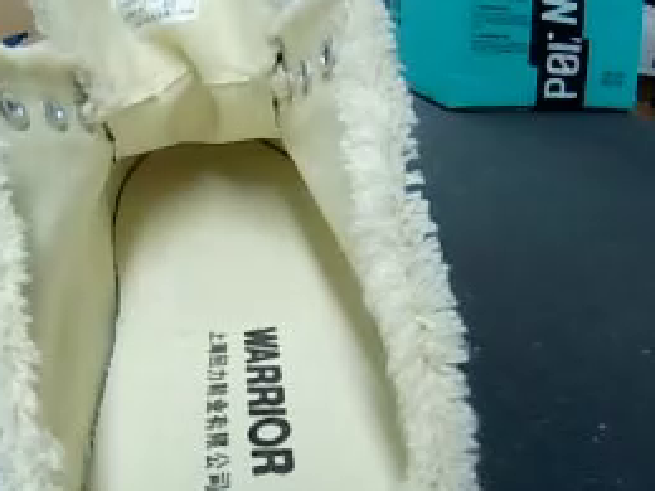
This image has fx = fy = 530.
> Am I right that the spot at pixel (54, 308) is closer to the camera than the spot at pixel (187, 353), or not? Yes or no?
yes
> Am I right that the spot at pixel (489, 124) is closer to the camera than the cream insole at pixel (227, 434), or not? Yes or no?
no
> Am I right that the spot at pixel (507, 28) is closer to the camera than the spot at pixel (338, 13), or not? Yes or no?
no
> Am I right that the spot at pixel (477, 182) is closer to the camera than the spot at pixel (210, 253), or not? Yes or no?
no
